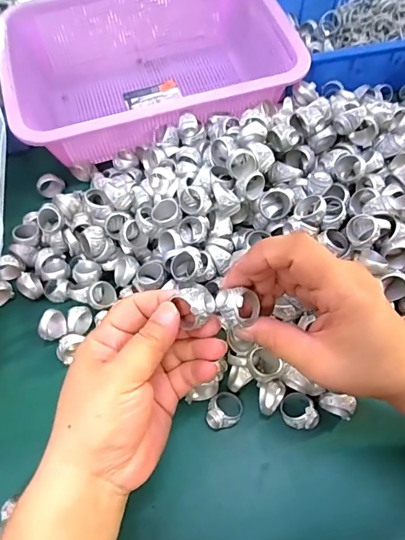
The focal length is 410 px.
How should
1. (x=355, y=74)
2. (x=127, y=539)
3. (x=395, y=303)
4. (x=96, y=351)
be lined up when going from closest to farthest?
(x=96, y=351) → (x=127, y=539) → (x=395, y=303) → (x=355, y=74)

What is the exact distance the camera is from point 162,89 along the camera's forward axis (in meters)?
0.50

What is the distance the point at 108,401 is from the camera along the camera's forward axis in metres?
0.21

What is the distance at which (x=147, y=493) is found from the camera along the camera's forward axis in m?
0.29

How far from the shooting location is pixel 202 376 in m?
0.25

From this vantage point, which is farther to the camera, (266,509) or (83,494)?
(266,509)

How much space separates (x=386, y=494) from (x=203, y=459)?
130 mm

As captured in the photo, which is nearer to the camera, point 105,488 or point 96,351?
point 105,488

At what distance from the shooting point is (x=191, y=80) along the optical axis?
50.7 cm

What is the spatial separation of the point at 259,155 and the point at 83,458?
255 millimetres

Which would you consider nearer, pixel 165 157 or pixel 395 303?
pixel 395 303

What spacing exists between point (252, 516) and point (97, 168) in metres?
0.35

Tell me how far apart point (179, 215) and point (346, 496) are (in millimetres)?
244

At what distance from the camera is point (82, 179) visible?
443 millimetres

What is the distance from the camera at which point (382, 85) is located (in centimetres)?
47.7

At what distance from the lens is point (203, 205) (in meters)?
0.33

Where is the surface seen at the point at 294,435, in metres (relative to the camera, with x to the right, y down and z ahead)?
(0.069, 0.125, 0.307)

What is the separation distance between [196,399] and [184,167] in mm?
195

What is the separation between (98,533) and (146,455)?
0.04 metres

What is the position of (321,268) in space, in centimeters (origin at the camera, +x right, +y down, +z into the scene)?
(6.1, -0.1, 20.9)

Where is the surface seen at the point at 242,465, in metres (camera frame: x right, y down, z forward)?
(0.029, 0.142, 0.297)

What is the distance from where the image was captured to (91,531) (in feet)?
0.69

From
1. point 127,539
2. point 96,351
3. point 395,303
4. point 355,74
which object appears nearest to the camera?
point 96,351
